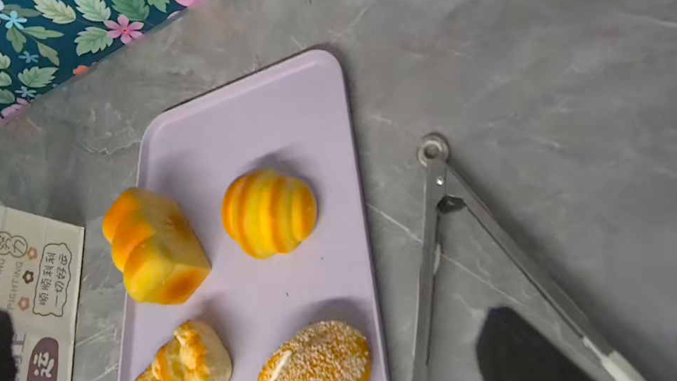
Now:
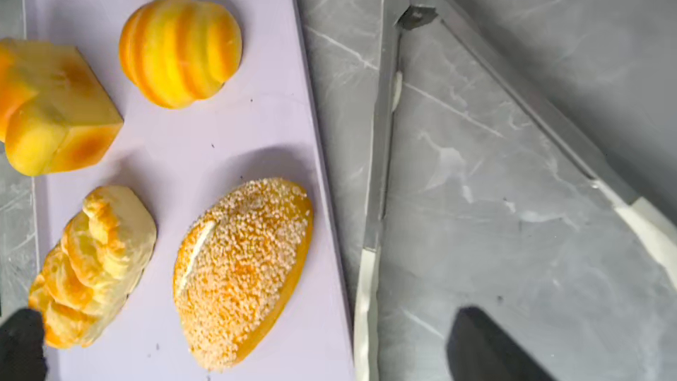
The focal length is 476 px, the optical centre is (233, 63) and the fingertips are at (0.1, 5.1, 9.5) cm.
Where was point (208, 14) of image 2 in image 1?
[293, 186]
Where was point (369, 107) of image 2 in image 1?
[416, 271]
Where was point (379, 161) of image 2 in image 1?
[424, 317]
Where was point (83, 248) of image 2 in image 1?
[174, 370]
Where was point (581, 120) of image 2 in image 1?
[574, 294]
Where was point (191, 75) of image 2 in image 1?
[278, 232]
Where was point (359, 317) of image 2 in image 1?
out of view
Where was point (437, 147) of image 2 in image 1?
[469, 308]
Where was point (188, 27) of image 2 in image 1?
[279, 193]
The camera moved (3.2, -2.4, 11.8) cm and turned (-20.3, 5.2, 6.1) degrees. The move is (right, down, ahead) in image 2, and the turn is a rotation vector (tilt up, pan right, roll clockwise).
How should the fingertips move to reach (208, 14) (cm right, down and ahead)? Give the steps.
Same point in image 1: (293, 186)
Lens distortion: small
With the camera's turn undone = (293, 186) rotated by (20.3, -5.2, -6.1) degrees = (252, 10)
Disparity in x = 252 - 208 = 44 px
Pixels from centre = 252 - 233 = 19 px
Depth = (focal length * move right - pixels from centre * move ahead) / disparity = (476 * 3.2 - 19 * 11.8) / 44 = (1523.2 - 224.2) / 44 = 1299 / 44 = 29.5 cm
Right of the camera ≈ -1.6 cm
Down from the camera ≈ -2.8 cm
Offset = (right, down, depth) - fingertips = (-1.6, -2.8, 29.5) - (0.1, 5.1, 9.5) = (-1.7, -7.9, 20.0) cm
Between the fingers? no
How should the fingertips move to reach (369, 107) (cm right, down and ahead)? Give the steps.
Same point in image 1: (416, 271)
Lens distortion: small, but non-square pixels can throw off triangulation
Depth by eye ≈ 26.0 cm
Right of the camera ≈ 7.5 cm
Down from the camera ≈ 2.2 cm
Offset = (right, down, depth) - fingertips = (7.5, 2.2, 26.0) - (0.1, 5.1, 9.5) = (7.4, -2.9, 16.5) cm
Between the fingers? no
